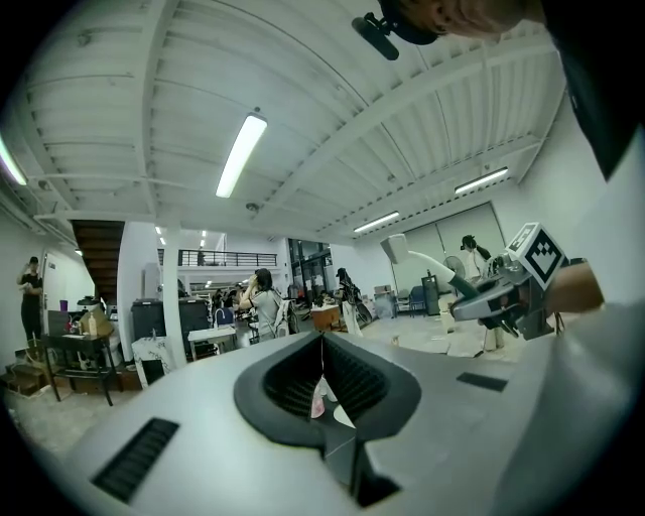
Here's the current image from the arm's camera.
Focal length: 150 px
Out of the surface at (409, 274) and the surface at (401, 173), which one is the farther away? the surface at (409, 274)
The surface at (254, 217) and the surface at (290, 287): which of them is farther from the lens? the surface at (290, 287)
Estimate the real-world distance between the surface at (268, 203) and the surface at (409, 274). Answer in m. 4.28 m
